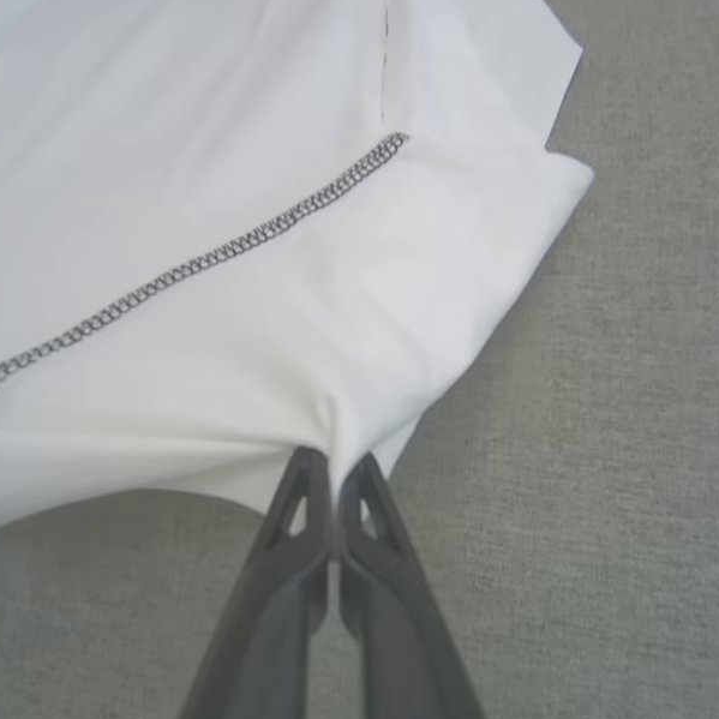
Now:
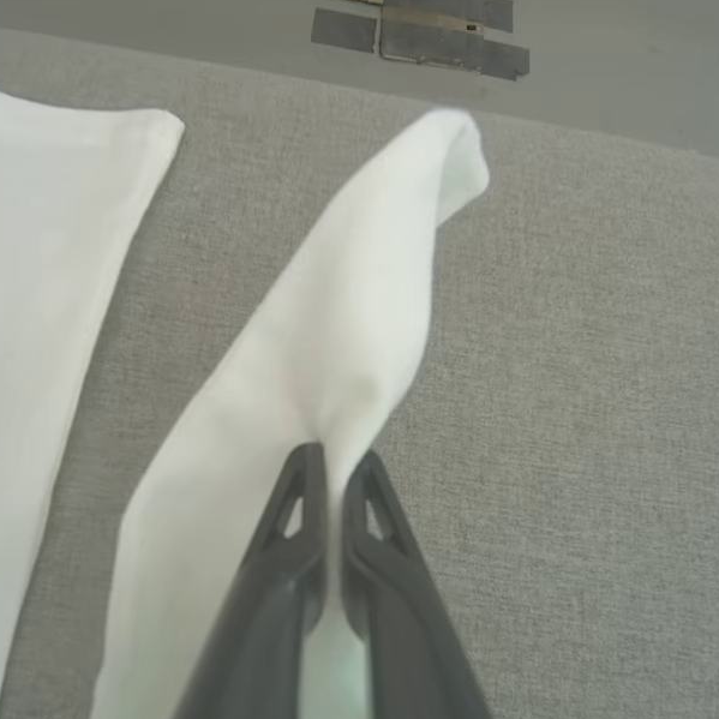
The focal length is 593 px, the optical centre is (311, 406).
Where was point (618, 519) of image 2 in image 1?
out of view
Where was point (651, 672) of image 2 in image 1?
out of view
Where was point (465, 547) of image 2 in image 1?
out of view
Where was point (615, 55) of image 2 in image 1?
out of view
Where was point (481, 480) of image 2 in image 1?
out of view
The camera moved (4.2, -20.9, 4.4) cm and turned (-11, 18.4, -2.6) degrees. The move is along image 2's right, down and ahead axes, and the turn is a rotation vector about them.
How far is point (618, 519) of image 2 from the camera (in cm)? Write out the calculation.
In image 1: out of view, so can't triangulate
Depth by eye ≈ 18.2 cm
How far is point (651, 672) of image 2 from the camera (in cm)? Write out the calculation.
In image 1: out of view, so can't triangulate
Depth by eye ≈ 17.1 cm
